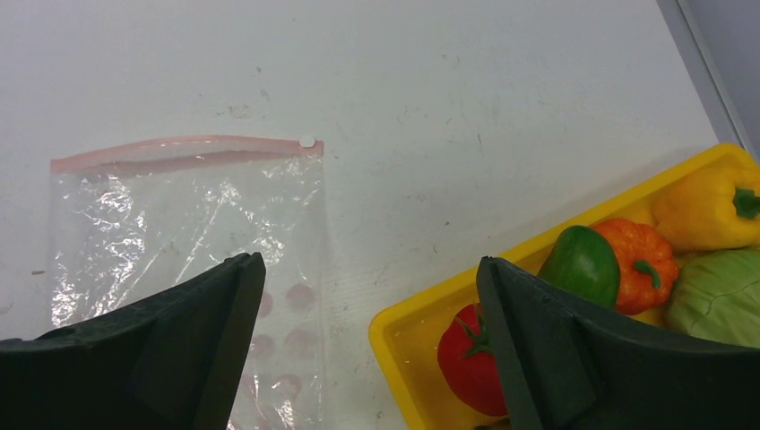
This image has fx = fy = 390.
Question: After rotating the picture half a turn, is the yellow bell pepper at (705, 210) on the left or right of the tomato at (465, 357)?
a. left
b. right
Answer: a

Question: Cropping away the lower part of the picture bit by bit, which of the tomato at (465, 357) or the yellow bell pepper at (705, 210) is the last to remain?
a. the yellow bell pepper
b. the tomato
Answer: a

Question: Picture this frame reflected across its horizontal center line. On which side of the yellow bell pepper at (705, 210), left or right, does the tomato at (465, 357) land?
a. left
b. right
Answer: a

